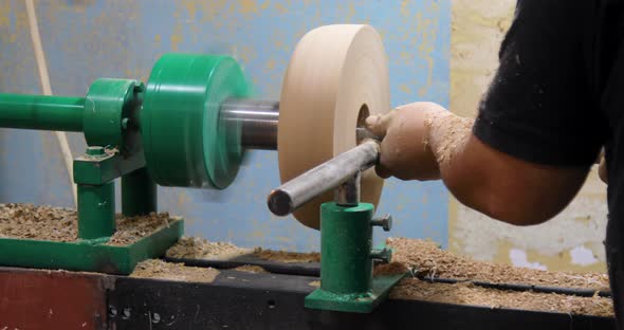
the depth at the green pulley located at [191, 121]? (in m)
2.389 m
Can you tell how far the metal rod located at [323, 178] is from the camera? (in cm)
190.6 cm
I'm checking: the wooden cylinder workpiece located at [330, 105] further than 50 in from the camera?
Yes
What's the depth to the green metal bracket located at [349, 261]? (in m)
2.149 m
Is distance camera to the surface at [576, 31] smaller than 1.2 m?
No
